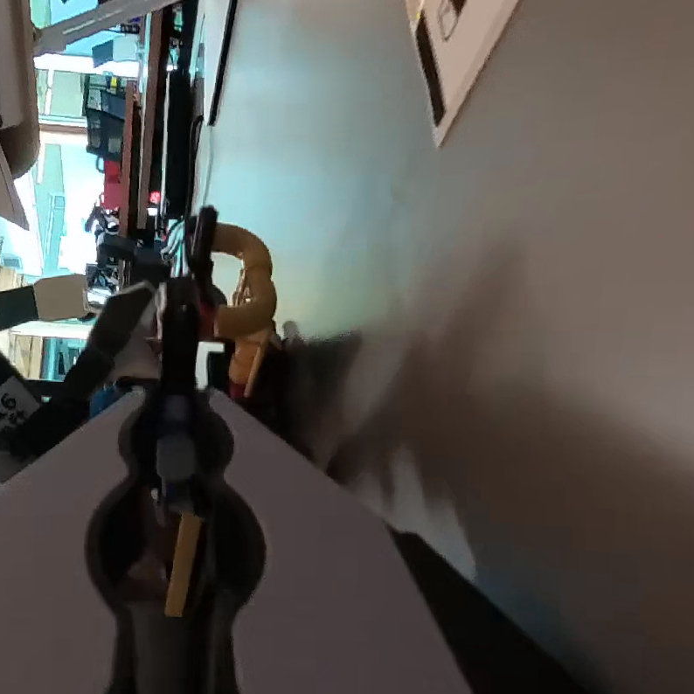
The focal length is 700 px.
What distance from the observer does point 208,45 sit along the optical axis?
0.53 meters

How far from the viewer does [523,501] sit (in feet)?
0.33

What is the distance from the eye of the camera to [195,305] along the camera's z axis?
0.14 meters

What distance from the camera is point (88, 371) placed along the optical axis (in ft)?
0.98

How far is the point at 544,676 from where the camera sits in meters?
0.08

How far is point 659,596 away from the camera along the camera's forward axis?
0.08 m

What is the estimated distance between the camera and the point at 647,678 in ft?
0.25

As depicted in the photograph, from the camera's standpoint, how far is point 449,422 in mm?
122
